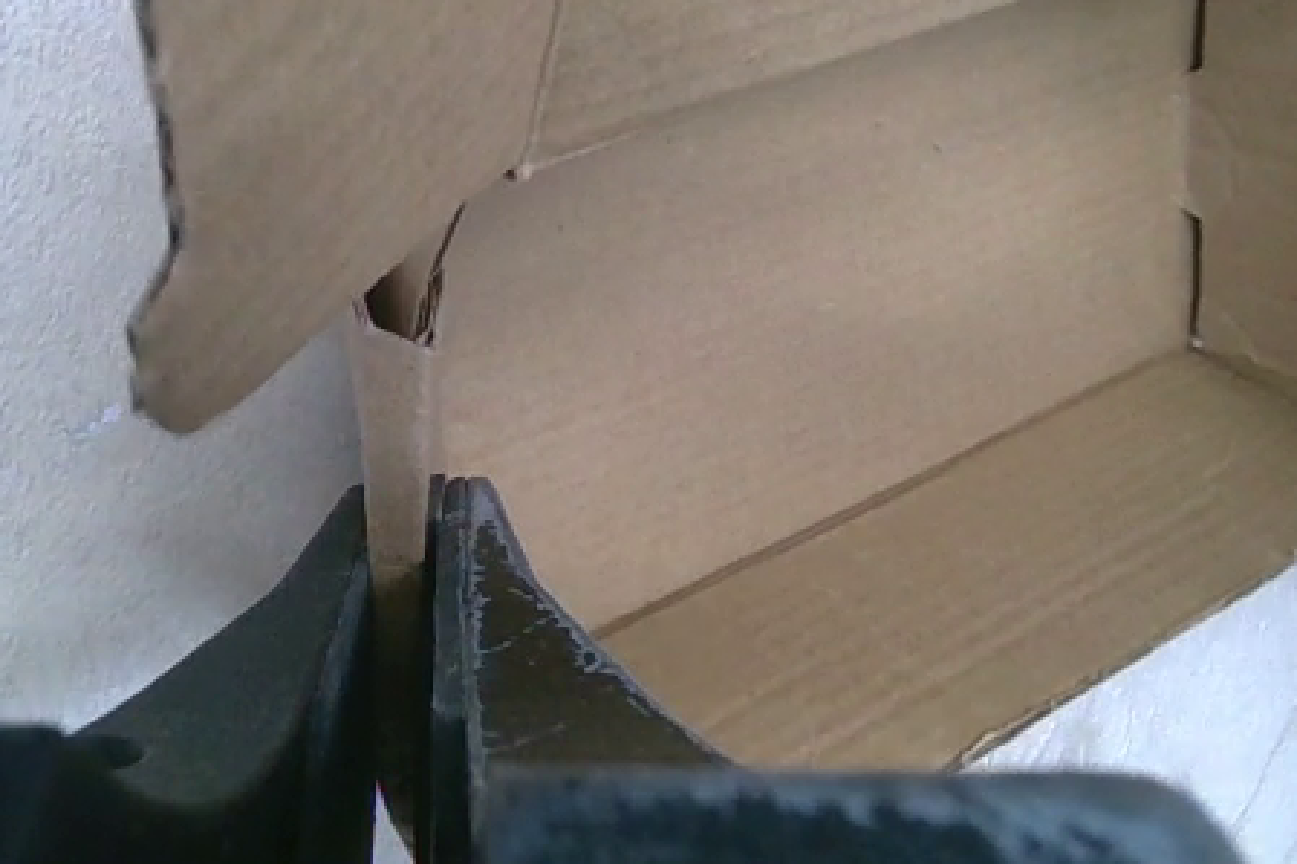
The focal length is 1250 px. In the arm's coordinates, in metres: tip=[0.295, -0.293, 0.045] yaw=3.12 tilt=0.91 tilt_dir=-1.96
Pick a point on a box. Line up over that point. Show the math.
Box: at (706, 1)
Going straight down, the gripper lands at: (339, 459)
Error right in the picture: about 0.008 m
Error up in the picture: about 0.051 m
Picture right, in the arm's axes = (cos(yaw), sin(yaw)) = (cos(3.12), sin(3.12)) = (-1.000, 0.022)
Picture up, in the arm's axes = (-sin(yaw), cos(yaw)) = (-0.022, -1.000)
Move = error right * picture right + error up * picture up = 0.008 * (-1.000, 0.022) + 0.051 * (-0.022, -1.000) = (-0.009, -0.051) m
Target = tip + move = (0.295, -0.293) + (-0.009, -0.051) = (0.286, -0.344) m
Distance to move = sqrt((-0.009)^2 + (-0.051)^2) = 0.052 m
Already lined up (within 0.02 m)? 0.052 >= 0.02, so no
